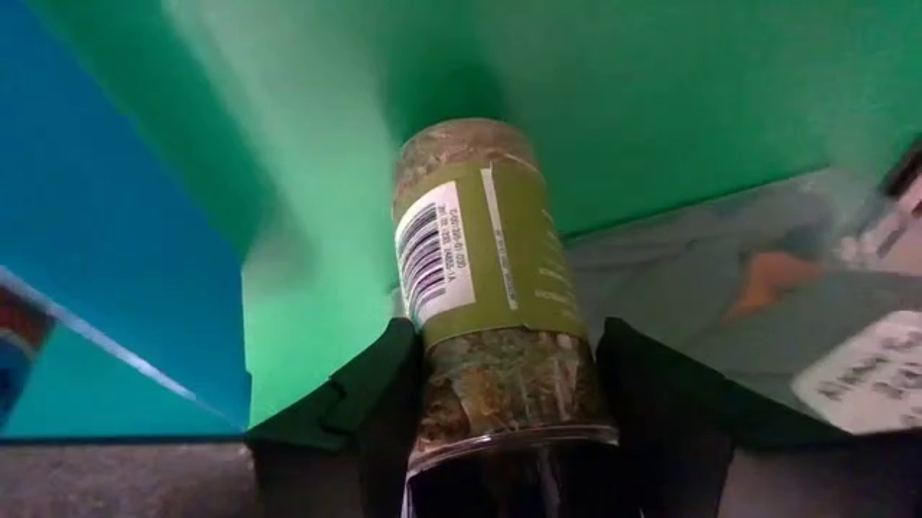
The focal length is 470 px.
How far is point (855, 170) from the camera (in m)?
0.208
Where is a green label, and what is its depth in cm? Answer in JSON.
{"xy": [484, 275], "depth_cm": 9.5}
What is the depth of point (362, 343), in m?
0.242
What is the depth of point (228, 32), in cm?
11.3
